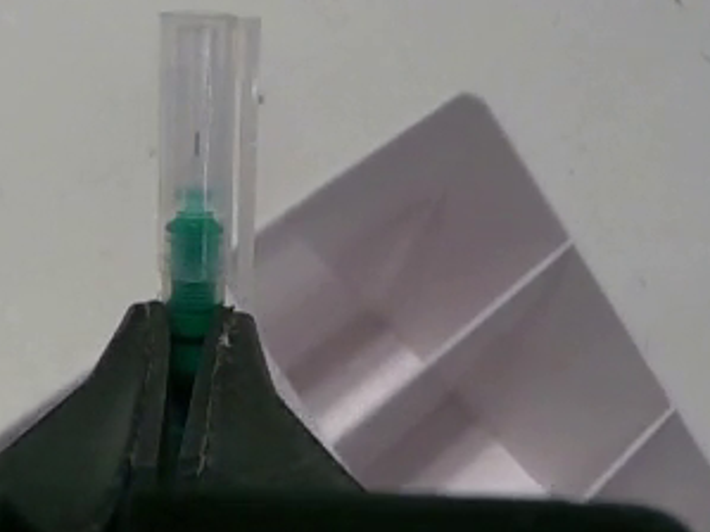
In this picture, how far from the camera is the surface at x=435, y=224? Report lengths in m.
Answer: 0.302 meters
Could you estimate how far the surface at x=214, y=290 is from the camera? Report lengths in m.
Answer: 0.139 meters
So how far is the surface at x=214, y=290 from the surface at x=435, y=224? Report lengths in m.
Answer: 0.171 meters
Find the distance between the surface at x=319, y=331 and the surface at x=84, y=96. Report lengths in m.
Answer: 0.151 meters
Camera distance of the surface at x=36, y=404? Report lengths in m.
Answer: 0.325 meters
